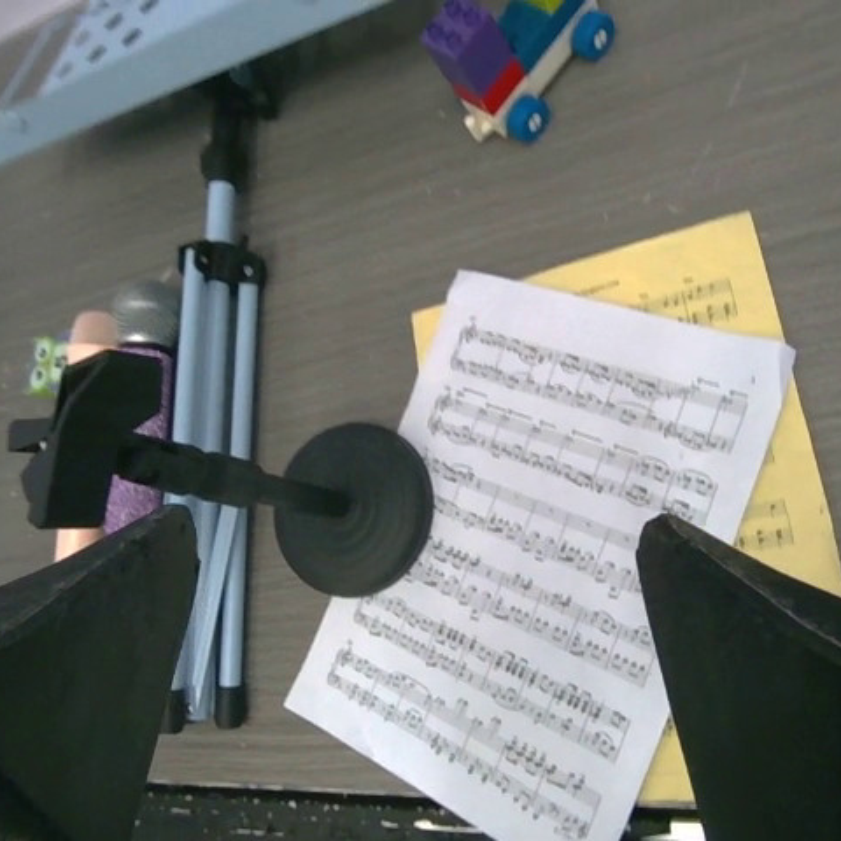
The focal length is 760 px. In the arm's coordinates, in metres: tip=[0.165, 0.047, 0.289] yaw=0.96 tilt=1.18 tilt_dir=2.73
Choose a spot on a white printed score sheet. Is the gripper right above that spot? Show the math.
White printed score sheet: pixel (591, 412)
Spot straight below the gripper: (653, 587)
Error right in the picture ≈ -0.027 m
Error up in the picture ≈ 0.098 m
Picture right, in the arm's axes = (cos(yaw), sin(yaw)) = (cos(0.96), sin(0.96)) = (0.574, 0.819)
Picture up, in the arm's axes = (-sin(yaw), cos(yaw)) = (-0.819, 0.574)
Move = error right × picture right + error up × picture up = -0.027 × (0.574, 0.819) + 0.098 × (-0.819, 0.574) = (-0.096, 0.034) m
Goal = tip + move = (0.165, 0.047) + (-0.096, 0.034) = (0.069, 0.081) m
Length of the move = √((-0.096)² + 0.034²) = 0.102 m
Lined up (within 0.02 m)? 0.102 ≥ 0.02, so no
